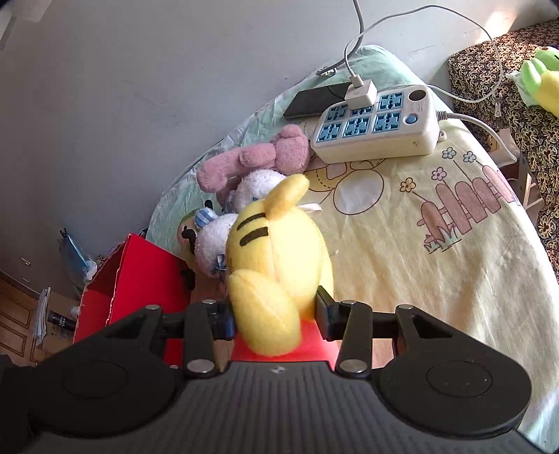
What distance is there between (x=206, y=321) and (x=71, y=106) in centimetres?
79.3

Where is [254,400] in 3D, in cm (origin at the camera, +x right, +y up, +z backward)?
(-0.5, -3.7, -4.6)

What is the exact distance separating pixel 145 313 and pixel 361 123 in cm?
29.7

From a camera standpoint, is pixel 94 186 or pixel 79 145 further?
pixel 94 186

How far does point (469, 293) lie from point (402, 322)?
5.47 inches

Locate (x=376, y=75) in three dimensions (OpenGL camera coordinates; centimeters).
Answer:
(16.0, 25.1, -35.7)

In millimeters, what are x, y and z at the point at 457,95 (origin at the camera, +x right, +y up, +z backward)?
(444, 328, -479)

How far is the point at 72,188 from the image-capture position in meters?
0.733

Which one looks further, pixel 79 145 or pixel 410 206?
pixel 79 145

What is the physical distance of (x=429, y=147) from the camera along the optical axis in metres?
0.233

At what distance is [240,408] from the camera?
0.044m

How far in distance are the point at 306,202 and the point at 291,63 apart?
1.200ft

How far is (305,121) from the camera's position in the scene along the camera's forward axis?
436 millimetres

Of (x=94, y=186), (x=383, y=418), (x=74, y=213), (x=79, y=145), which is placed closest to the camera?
(x=383, y=418)

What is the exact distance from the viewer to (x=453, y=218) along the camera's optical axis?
196 millimetres

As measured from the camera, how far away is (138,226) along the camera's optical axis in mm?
918

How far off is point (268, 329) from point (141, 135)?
0.702m

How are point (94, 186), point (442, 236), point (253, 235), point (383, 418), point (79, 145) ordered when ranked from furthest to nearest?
1. point (94, 186)
2. point (79, 145)
3. point (442, 236)
4. point (253, 235)
5. point (383, 418)

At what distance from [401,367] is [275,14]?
0.586 metres

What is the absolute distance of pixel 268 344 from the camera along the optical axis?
0.343ft

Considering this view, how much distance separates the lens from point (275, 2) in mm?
381

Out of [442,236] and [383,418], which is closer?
[383,418]

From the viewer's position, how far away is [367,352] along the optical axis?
62 mm
